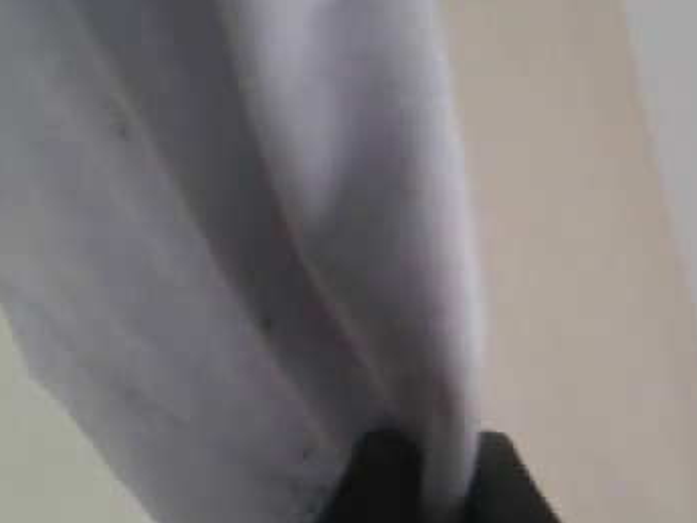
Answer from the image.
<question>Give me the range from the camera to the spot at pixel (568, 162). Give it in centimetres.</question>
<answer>56.3 centimetres</answer>
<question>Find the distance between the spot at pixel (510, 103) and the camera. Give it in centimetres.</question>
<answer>53.7 centimetres</answer>
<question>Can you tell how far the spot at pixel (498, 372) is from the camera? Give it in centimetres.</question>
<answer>53.1 centimetres</answer>
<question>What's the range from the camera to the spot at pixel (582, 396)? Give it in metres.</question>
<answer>0.568 metres</answer>
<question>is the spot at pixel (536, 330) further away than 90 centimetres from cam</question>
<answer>no</answer>
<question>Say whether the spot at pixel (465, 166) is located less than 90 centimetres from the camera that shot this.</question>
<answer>yes</answer>
